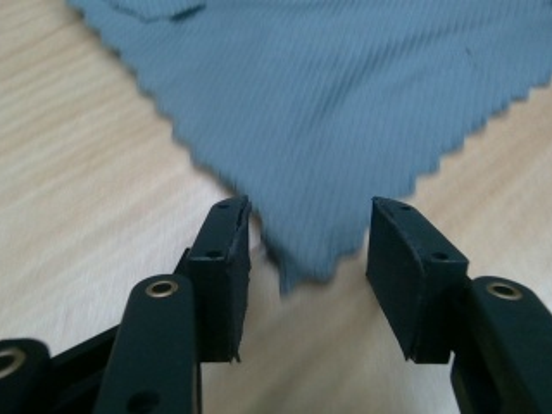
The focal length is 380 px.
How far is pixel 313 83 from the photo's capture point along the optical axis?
0.483 ft

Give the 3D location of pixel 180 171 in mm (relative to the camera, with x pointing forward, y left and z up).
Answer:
(128, 33, 12)

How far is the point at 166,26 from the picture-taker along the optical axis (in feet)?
0.538

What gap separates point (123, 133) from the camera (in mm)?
135

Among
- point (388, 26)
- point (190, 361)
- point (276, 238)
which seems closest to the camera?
point (190, 361)

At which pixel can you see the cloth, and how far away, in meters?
(340, 104), 0.142 meters

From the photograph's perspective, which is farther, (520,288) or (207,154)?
(207,154)

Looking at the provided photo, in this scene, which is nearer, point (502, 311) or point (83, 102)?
point (502, 311)

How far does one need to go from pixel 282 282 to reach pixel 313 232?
1.9 cm

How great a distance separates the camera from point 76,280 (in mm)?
109

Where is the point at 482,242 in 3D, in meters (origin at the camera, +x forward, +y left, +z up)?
(0.116, -0.064, -0.011)

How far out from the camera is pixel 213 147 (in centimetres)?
13.2

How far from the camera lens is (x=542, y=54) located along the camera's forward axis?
15.6 centimetres

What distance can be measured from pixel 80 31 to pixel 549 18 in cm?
20.9

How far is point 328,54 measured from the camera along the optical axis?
0.155 m

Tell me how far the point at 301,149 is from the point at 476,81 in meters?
0.079

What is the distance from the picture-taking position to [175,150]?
0.132m

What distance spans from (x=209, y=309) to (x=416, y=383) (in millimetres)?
61
